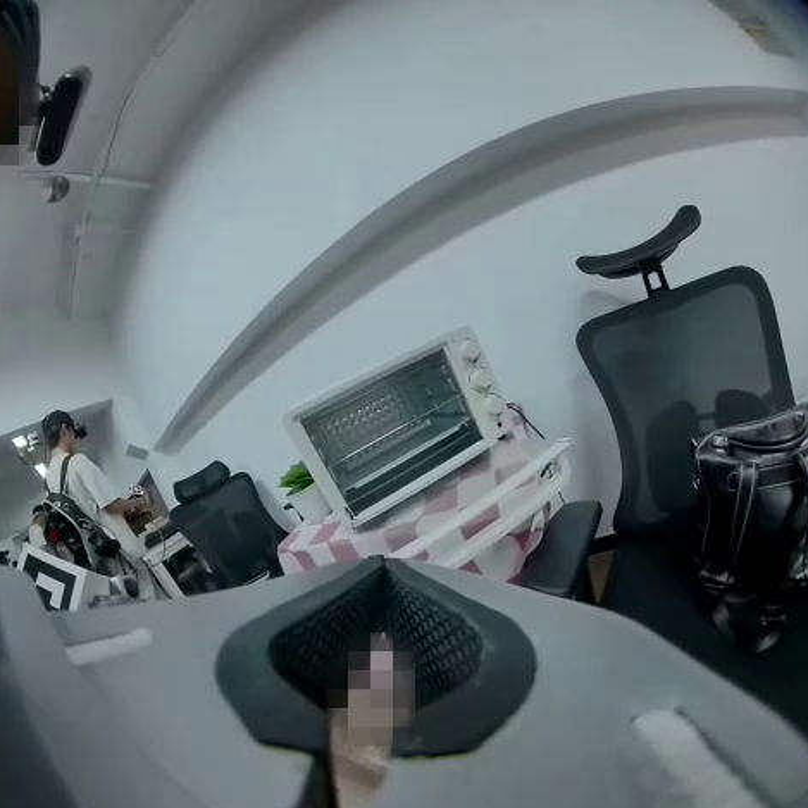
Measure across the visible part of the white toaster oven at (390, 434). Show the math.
True size: about 40.0 cm
Edge pixels: (311, 474), (495, 382)
Size in the image = sqrt((495 - 311)^2 + (474 - 382)^2) = 206 px
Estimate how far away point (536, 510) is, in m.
0.297
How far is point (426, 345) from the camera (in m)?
0.473
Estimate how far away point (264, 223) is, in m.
0.792
